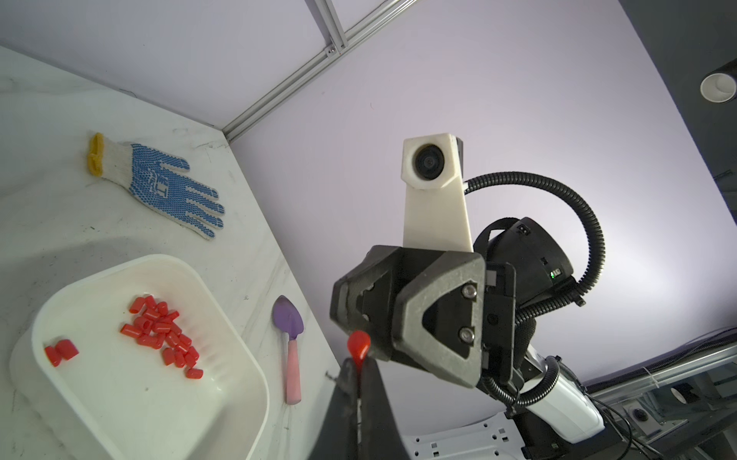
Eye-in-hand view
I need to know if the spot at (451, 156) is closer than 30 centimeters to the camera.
Yes.
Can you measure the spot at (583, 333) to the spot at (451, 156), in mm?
~731 millimeters.
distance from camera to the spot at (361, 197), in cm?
~71.0 centimeters.
